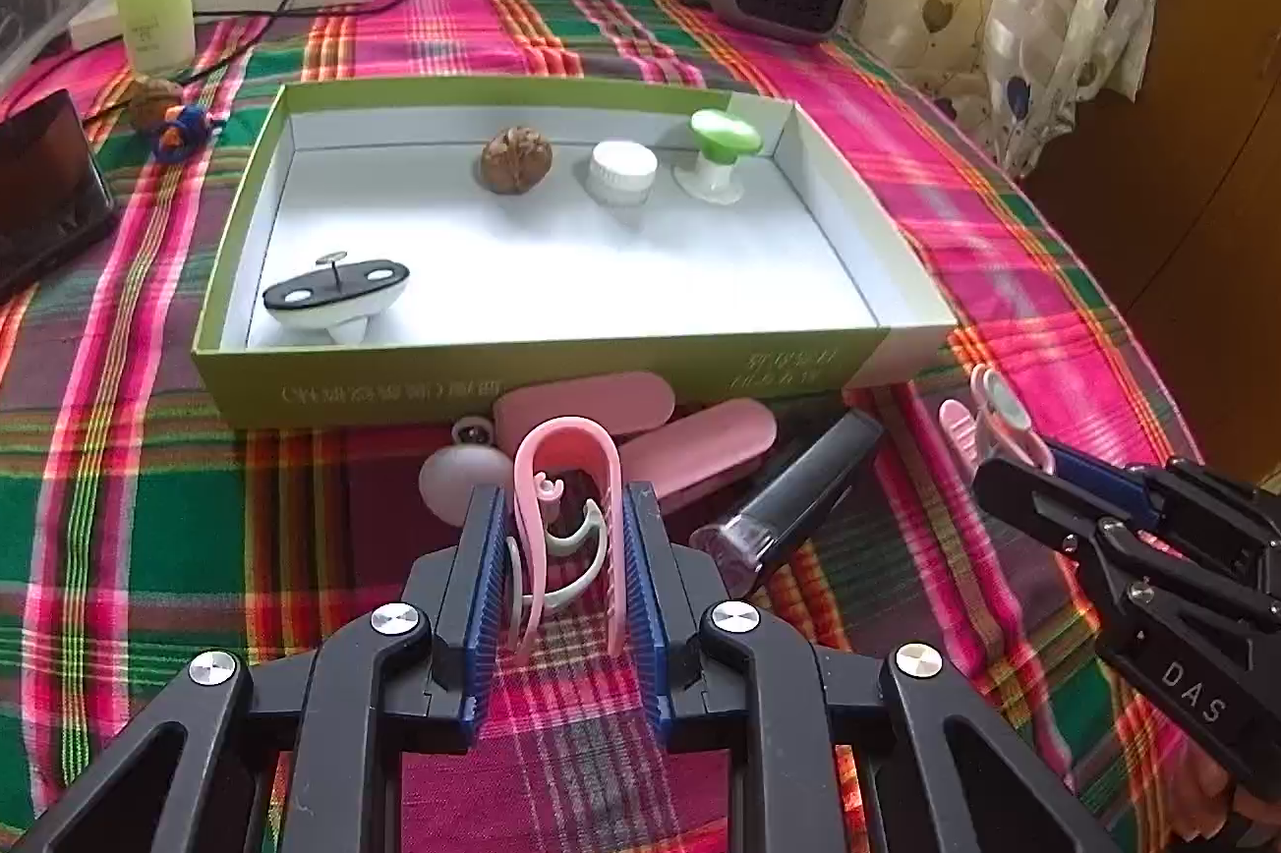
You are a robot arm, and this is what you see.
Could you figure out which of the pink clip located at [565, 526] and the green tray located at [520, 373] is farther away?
the green tray
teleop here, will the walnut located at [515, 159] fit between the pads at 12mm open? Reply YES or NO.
NO
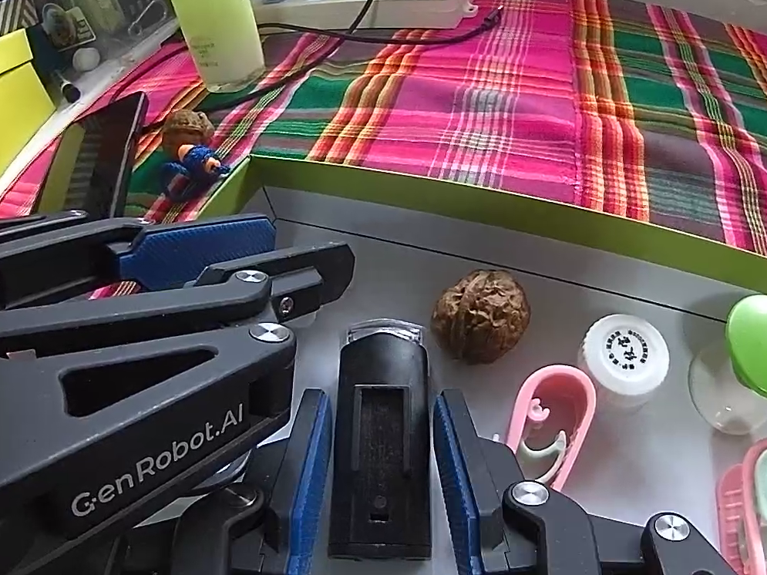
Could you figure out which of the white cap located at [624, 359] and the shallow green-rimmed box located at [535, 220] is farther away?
the shallow green-rimmed box
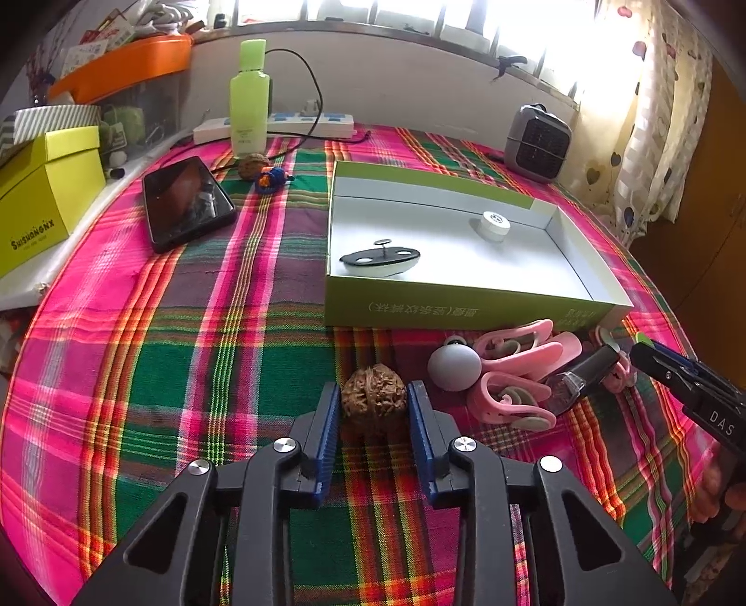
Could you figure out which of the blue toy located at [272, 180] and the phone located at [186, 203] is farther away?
the blue toy
